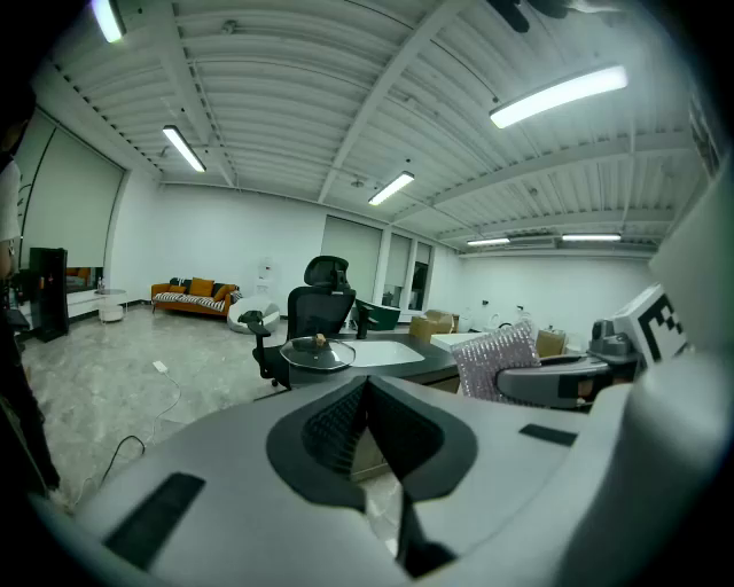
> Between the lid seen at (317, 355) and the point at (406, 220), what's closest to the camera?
the lid seen at (317, 355)
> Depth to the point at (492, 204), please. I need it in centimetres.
258.9 centimetres
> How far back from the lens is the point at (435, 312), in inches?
148.3 inches
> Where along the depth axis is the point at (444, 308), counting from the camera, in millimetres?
5160 millimetres
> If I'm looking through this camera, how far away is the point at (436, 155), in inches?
71.5 inches
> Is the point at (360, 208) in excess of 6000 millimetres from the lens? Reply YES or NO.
NO
